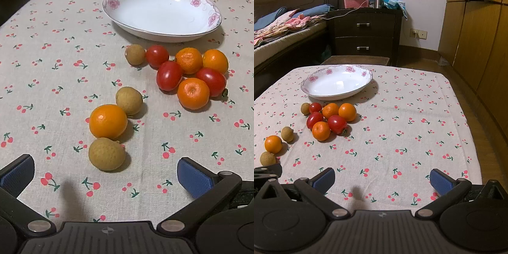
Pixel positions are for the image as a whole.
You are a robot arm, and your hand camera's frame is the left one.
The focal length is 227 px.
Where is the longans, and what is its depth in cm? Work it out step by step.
Pixel: (107, 154)
Edge pixels: (88, 149), (125, 160)
Apparent span = √((125 − 88)² + (160 − 149)²) = 39 px
Physical span ≈ 3.2 cm
Depth = focal length × physical span / apparent span = 227 × 3.2 / 39 = 18.6 cm
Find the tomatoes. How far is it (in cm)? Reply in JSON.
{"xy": [169, 76], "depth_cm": 24.0}
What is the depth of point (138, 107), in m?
0.223
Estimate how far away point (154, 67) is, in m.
0.280
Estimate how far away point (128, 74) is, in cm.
27.6
